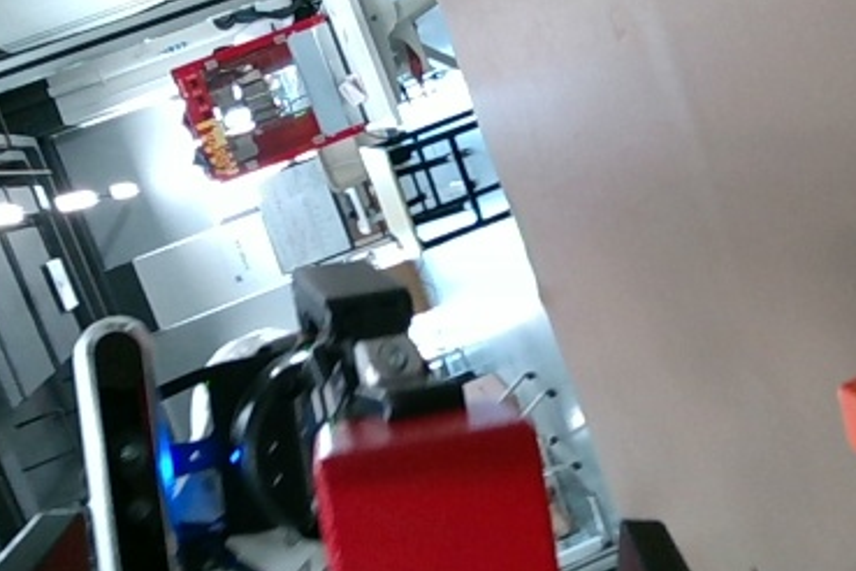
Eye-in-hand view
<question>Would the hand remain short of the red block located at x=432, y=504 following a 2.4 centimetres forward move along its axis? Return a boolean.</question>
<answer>true</answer>
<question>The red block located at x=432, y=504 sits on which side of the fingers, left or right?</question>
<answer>right</answer>
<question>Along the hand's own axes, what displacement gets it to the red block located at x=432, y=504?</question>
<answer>1.4 centimetres right, then 2.1 centimetres down, then 6.0 centimetres forward</answer>
